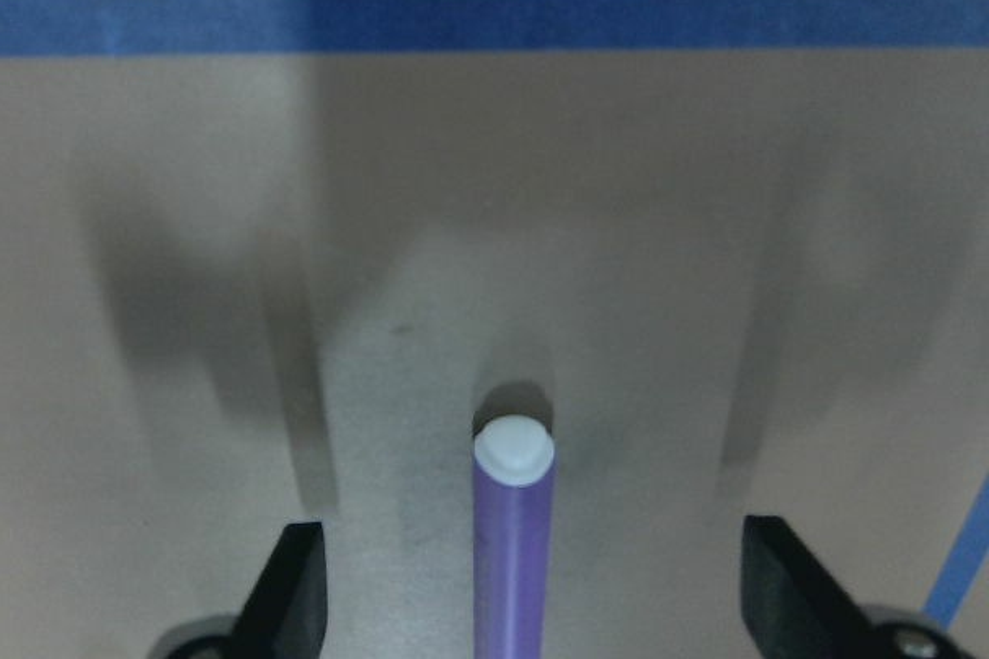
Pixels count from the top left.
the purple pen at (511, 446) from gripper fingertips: 0.03 metres.
